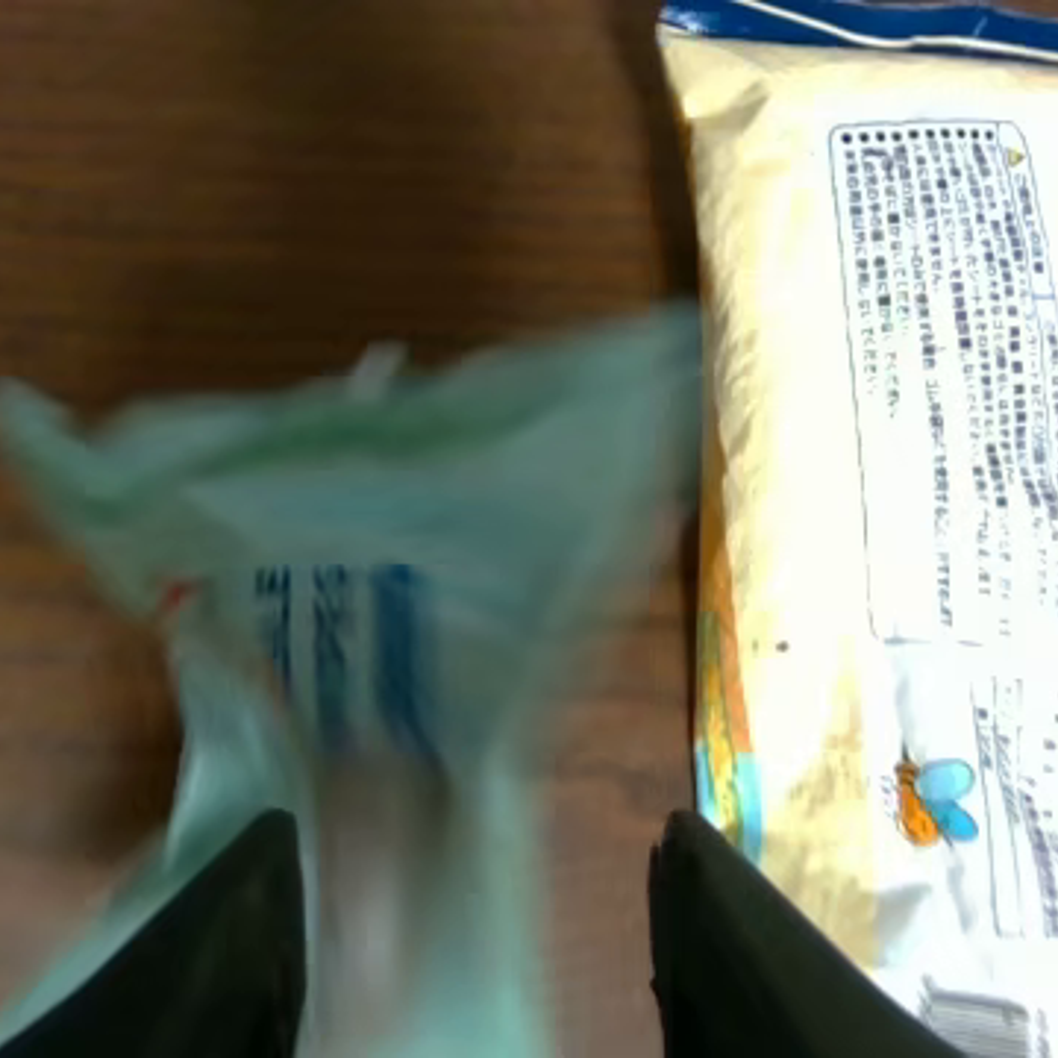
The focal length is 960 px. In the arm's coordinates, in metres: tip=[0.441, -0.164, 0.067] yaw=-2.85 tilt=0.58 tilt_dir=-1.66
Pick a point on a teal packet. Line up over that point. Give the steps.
Teal packet: at (374, 533)
Where the gripper would land: (364, 758)
Gap right in the image ≈ 0.001 m
Gap up in the image ≈ 0.038 m
Image right, in the arm's axes = (cos(yaw), sin(yaw)) = (cos(-2.85), sin(-2.85)) = (-0.958, -0.287)
Image up, in the arm's axes = (-sin(yaw), cos(yaw)) = (0.287, -0.958)
Move = gap right · image right + gap up · image up = 0.001 · (-0.958, -0.287) + 0.038 · (0.287, -0.958) = (0.010, -0.037) m
Target = tip + move = (0.441, -0.164) + (0.010, -0.037) = (0.451, -0.201) m
Length of the move = √(0.010² + (-0.037)²) = 0.038 m
Lined up before the move (within 0.02 m)? 0.038 ≥ 0.02, so no
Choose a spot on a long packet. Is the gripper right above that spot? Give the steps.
Long packet: at (1006, 750)
Where the gripper would land: (364, 758)
Gap right in the image ≈ 0.099 m
Gap up in the image ≈ 0.004 m
Image right, in the arm's axes = (cos(yaw), sin(yaw)) = (cos(-2.85), sin(-2.85)) = (-0.958, -0.287)
Image up, in the arm's axes = (-sin(yaw), cos(yaw)) = (0.287, -0.958)
Move = gap right · image right + gap up · image up = 0.099 · (-0.958, -0.287) + 0.004 · (0.287, -0.958) = (-0.094, -0.032) m
Target = tip + move = (0.441, -0.164) + (-0.094, -0.032) = (0.347, -0.196) m
Length of the move = √((-0.094)² + (-0.032)²) = 0.099 m
Lined up (within 0.02 m)? 0.099 ≥ 0.02, so no
